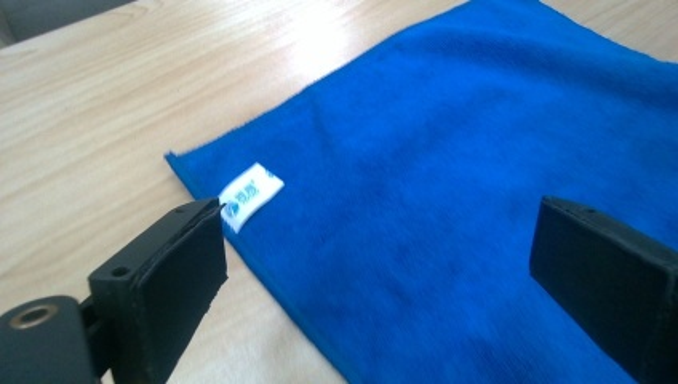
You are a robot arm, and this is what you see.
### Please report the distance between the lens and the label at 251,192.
18.1 cm

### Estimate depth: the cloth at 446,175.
18.8 cm

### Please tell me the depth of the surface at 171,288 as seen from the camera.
6.9 cm

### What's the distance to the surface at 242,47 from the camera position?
24.7 cm

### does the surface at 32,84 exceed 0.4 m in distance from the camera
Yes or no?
no

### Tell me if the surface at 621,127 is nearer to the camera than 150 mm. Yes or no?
no

